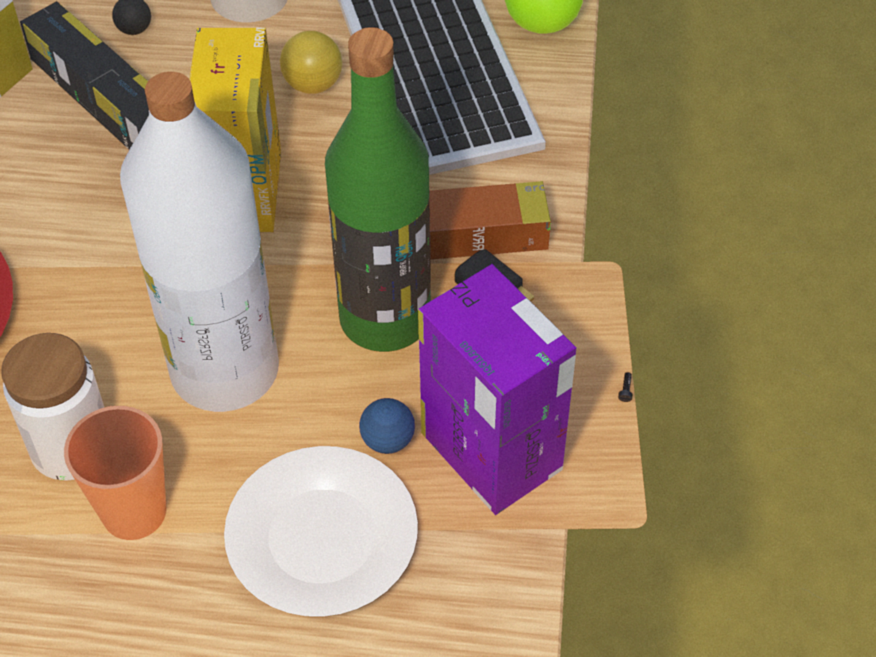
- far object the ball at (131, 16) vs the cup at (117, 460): the ball
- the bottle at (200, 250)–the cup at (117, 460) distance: 0.191 metres
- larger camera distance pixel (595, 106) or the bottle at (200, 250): pixel (595, 106)
